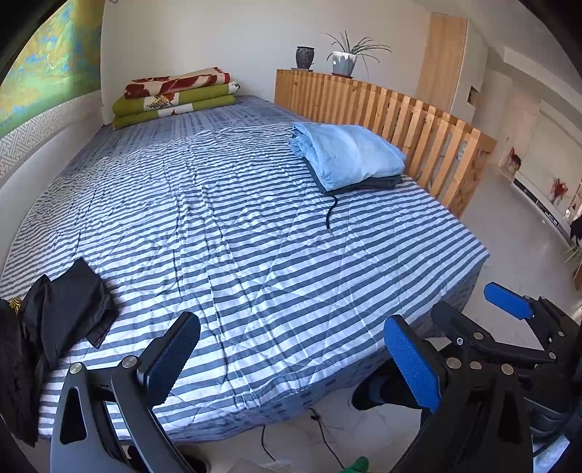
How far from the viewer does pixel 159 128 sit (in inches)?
40.99

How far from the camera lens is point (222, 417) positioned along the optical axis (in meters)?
0.24

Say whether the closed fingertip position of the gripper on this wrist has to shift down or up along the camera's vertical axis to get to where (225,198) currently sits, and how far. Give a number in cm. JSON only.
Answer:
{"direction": "up", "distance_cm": 16.7}

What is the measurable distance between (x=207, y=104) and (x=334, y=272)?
171.6 centimetres

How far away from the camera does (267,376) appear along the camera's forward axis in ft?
0.92

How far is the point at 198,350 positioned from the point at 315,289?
22.1 centimetres

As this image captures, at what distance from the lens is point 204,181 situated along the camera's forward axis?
606 millimetres

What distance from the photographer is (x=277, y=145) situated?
837mm

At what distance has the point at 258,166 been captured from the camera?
69.2 centimetres

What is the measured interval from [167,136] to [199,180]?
60.9cm

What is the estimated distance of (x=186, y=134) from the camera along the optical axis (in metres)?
0.94

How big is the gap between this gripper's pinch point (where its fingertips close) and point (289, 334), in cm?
21.8

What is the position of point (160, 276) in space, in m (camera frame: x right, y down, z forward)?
(-0.253, 0.052, 0.383)

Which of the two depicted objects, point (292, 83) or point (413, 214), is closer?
point (413, 214)

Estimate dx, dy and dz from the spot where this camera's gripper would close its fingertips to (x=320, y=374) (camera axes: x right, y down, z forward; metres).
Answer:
(0.042, 0.142, 0.155)

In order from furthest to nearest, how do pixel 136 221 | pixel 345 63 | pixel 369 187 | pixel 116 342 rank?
pixel 345 63
pixel 369 187
pixel 136 221
pixel 116 342

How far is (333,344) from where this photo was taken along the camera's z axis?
32.0cm

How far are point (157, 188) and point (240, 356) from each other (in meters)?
0.55

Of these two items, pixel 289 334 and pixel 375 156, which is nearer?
pixel 289 334

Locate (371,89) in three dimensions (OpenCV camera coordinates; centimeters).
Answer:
(39.4, -78.5, 85.3)

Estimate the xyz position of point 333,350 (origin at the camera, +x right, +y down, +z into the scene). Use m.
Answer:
(0.063, 0.151, 0.313)

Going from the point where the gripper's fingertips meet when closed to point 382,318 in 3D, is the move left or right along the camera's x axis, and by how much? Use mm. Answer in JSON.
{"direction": "right", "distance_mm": 157}

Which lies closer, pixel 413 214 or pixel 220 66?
pixel 413 214

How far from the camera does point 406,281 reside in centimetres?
41.6

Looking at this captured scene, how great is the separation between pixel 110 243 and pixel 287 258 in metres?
0.43

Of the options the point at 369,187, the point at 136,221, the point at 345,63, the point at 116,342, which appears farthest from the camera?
the point at 345,63

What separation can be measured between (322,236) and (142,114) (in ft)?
5.88
